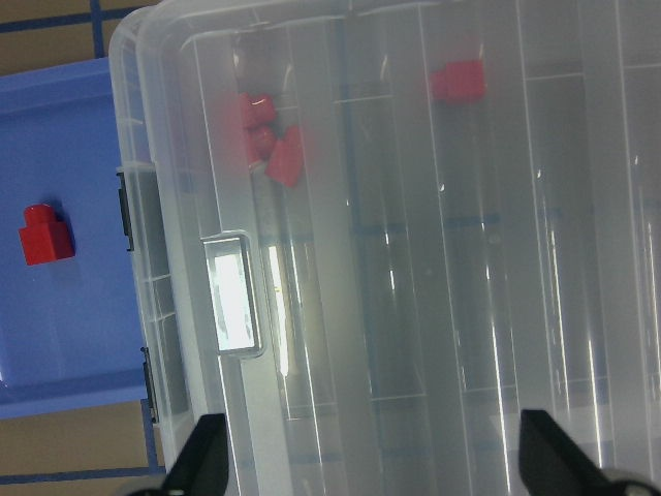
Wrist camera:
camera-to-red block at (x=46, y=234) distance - 0.466 m
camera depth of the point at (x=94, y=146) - 0.483 m
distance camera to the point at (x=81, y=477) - 0.512 m
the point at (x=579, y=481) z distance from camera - 0.109 m
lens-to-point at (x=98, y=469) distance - 0.511 m
